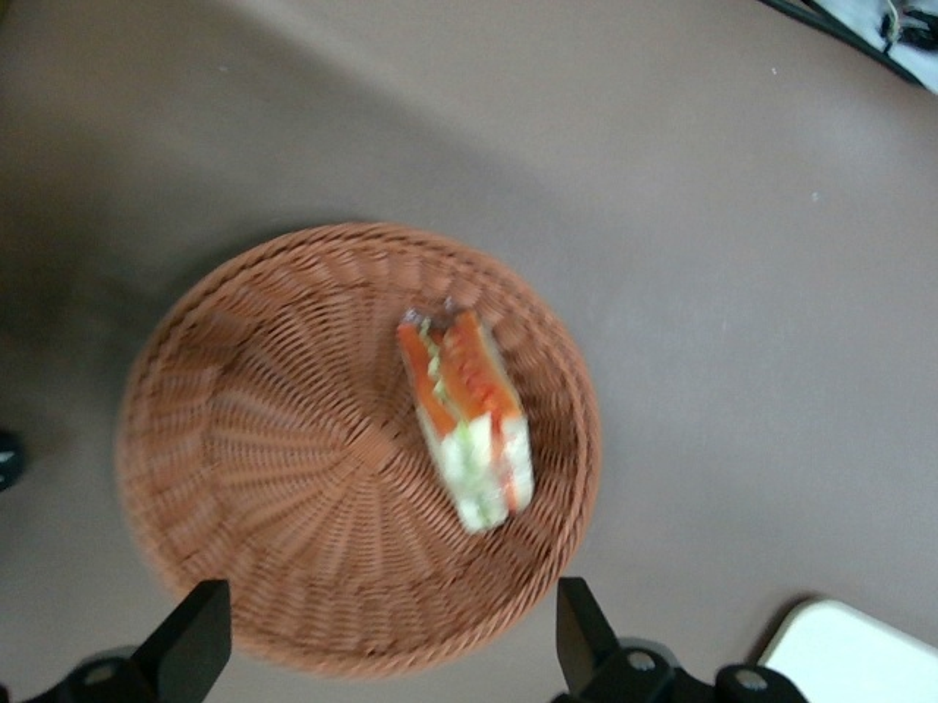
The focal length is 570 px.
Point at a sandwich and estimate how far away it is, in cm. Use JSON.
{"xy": [465, 419], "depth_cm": 27.1}
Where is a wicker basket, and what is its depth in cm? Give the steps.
Location: (263, 484)
Opposite edges: (181, 302), (544, 594)
Size in the image = sqrt((544 - 181)^2 + (594 - 302)^2) = 466 px
Physical size ≈ 28.8 cm
Depth = focal length * physical size / size in the image = 570 * 28.8 / 466 = 35.2 cm
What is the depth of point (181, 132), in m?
0.350
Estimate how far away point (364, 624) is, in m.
0.385
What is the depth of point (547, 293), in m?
0.397
